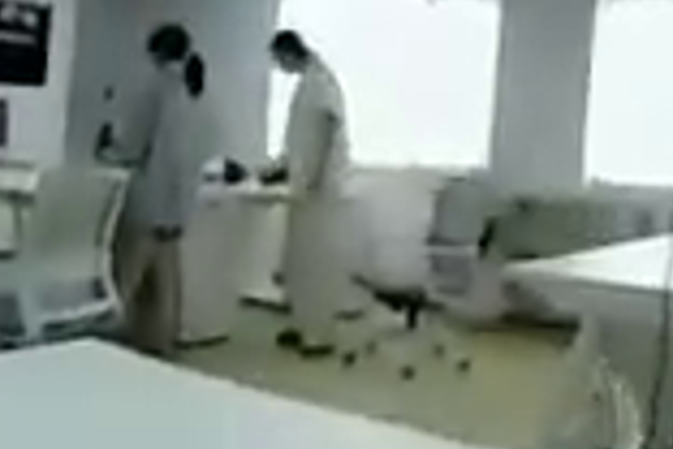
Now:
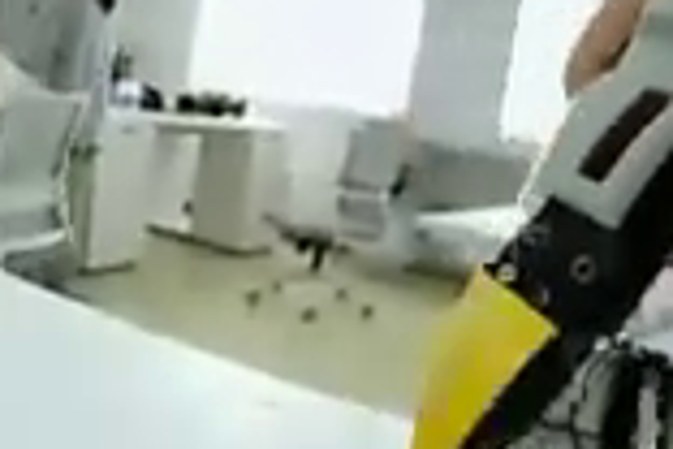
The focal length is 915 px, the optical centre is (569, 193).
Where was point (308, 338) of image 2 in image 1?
[410, 394]
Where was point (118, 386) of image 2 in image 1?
[234, 444]
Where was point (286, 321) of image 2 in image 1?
[387, 379]
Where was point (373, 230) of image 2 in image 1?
[463, 285]
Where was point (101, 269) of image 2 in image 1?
[196, 342]
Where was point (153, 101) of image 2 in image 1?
[236, 174]
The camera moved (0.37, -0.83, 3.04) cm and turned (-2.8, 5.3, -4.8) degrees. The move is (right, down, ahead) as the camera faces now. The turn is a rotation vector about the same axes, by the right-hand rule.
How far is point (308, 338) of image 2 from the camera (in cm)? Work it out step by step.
In image 1: (410, 394)
Lens distortion: too large to triangulate
Depth by eye ≈ 358.8 cm
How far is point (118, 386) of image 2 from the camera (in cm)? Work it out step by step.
In image 1: (234, 444)
Lens distortion: too large to triangulate
Depth by eye ≈ 76.5 cm
